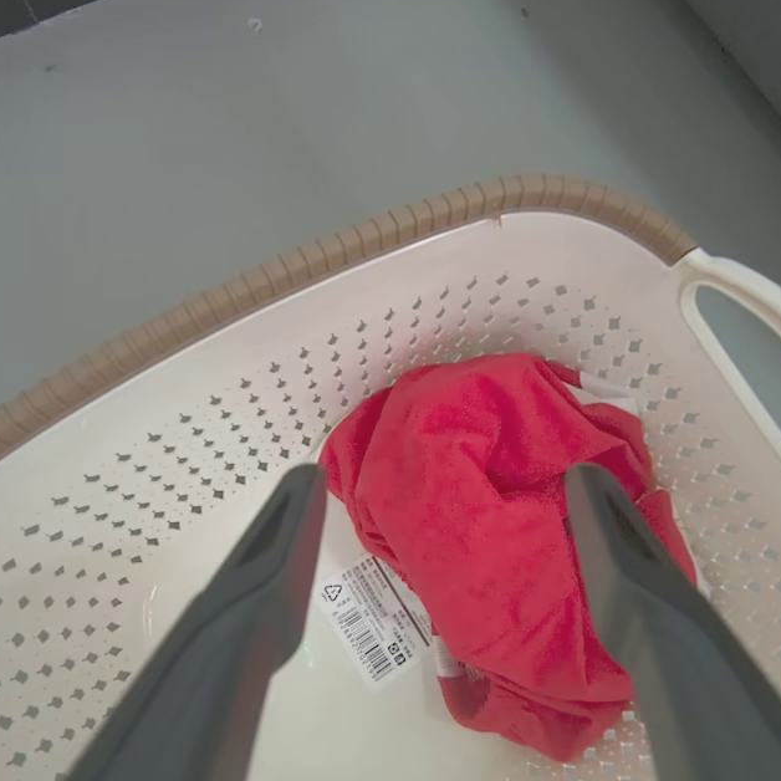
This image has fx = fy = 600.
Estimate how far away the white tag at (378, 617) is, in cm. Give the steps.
Real size ≈ 5.9 cm
Opposite edges: (347, 569), (410, 668)
Size in the image = sqrt((410 - 347)^2 + (668 - 569)^2) = 117 px
Distance from the camera = focal length * real size / size in the image = 600 * 5.9 / 117 = 30.3 cm
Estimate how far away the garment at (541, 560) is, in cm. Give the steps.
Real size ≈ 16.9 cm
Opposite edges: (436, 365), (623, 710)
Size in the image = sqrt((623 - 436)^2 + (710 - 365)^2) = 392 px
Distance from the camera = focal length * real size / size in the image = 600 * 16.9 / 392 = 25.9 cm
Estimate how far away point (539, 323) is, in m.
0.28
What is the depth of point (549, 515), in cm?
24.8
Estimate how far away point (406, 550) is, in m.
0.26
